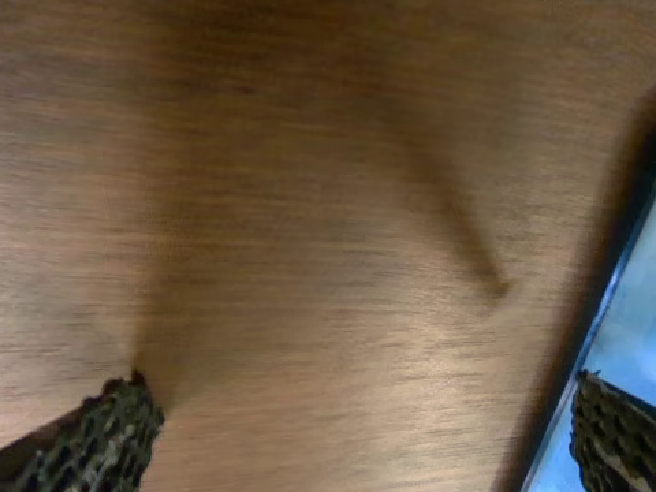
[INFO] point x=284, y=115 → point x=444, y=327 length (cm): 6.1
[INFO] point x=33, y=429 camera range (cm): 10.4
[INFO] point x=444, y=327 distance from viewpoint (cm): 10.4
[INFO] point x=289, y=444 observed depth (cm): 11.8
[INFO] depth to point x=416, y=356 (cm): 10.7
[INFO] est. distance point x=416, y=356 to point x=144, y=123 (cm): 7.7
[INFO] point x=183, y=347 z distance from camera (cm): 9.7
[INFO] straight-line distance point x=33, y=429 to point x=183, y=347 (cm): 4.0
